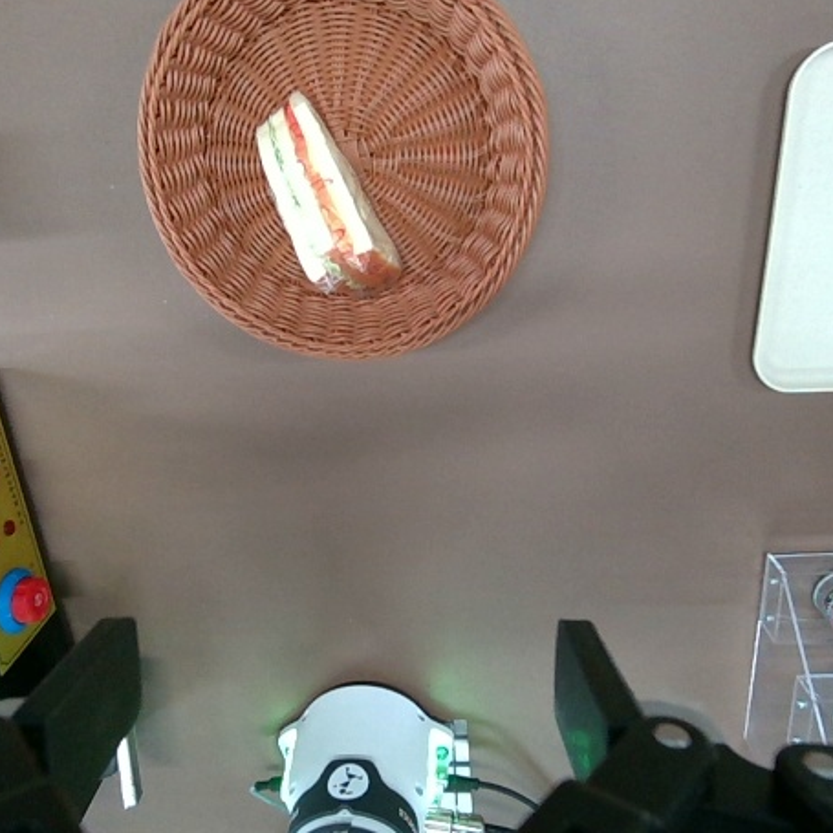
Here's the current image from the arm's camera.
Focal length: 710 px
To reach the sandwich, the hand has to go left.
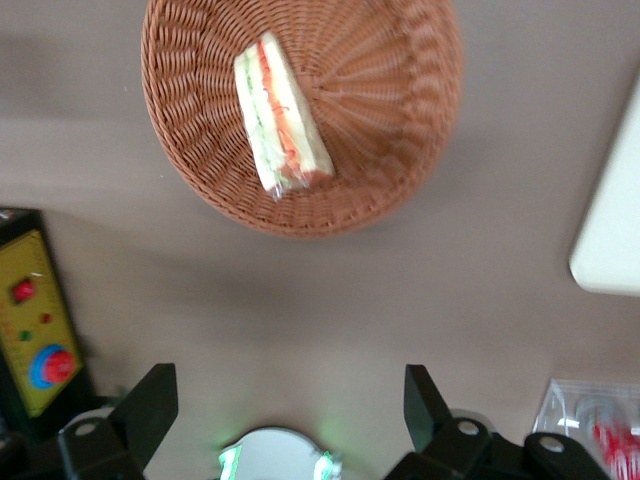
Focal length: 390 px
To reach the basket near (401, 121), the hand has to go right.
